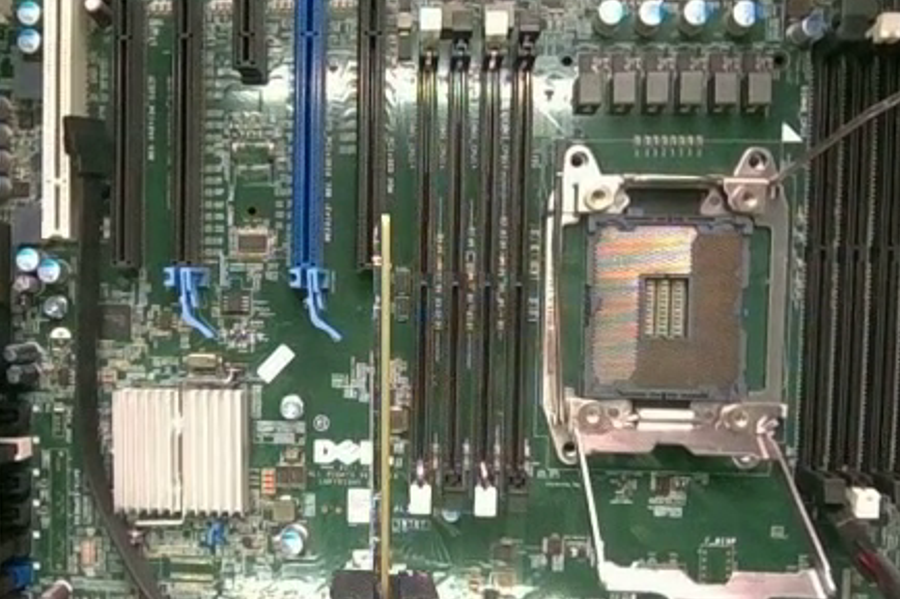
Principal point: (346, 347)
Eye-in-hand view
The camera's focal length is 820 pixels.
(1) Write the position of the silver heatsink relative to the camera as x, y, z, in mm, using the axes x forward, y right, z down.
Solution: (273, -56, 31)
